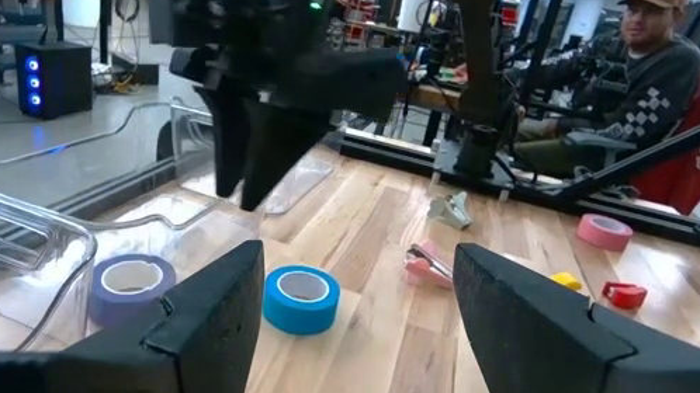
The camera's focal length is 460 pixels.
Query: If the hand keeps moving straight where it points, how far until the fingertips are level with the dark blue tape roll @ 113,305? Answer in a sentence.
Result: Along the tool axis, the dark blue tape roll @ 113,305 sits beyond the tool tip by 17.0 centimetres.
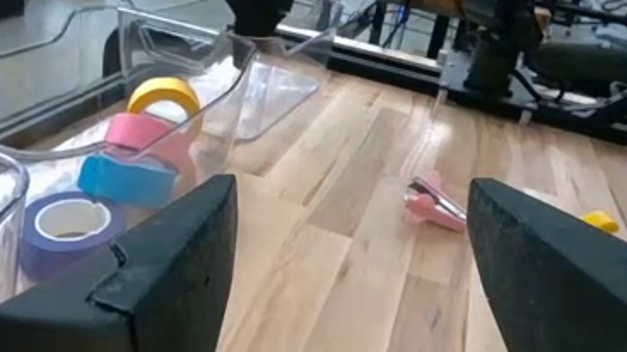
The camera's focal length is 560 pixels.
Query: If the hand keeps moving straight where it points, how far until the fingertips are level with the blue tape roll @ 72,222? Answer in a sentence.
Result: Along the tool axis, the blue tape roll @ 72,222 sits beyond the tool tip by 19.4 centimetres.
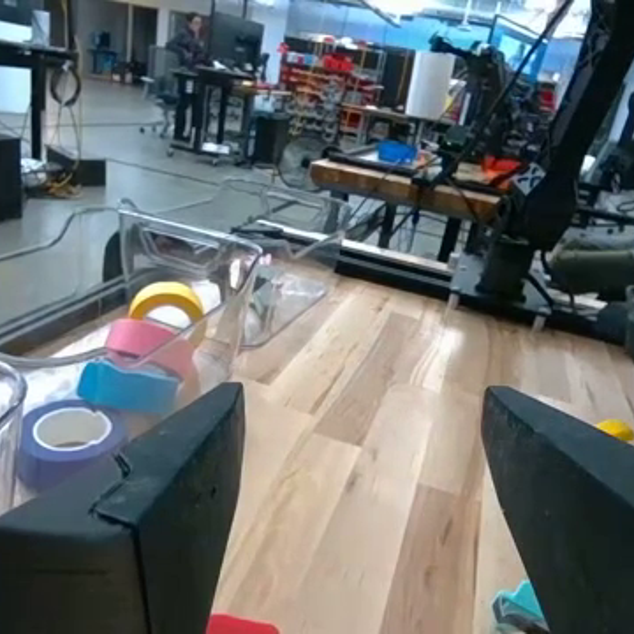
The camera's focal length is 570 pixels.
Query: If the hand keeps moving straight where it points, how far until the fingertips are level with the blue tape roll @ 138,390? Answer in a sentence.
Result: Along the tool axis, the blue tape roll @ 138,390 sits beyond the tool tip by 23.2 centimetres.
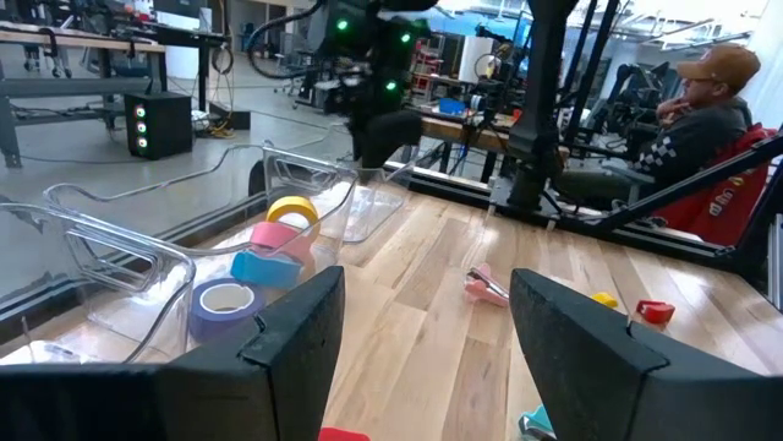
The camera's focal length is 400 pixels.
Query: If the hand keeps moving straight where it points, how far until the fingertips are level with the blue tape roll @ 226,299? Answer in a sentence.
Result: Along the tool axis, the blue tape roll @ 226,299 sits beyond the tool tip by 19.6 centimetres.
